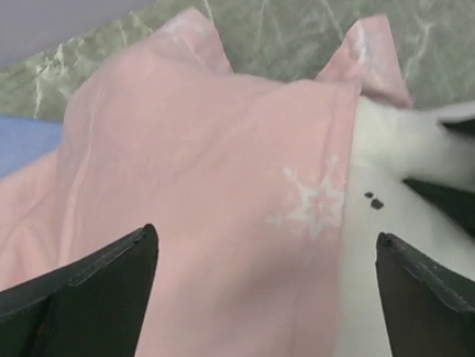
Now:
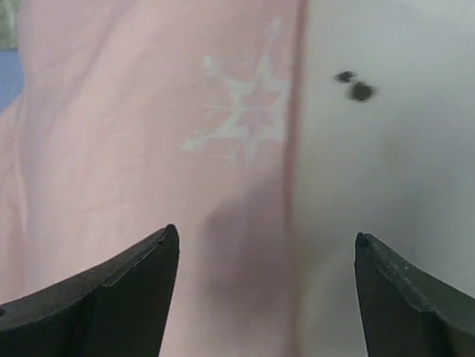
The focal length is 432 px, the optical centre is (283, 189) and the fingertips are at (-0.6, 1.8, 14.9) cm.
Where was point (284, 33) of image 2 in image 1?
[340, 165]
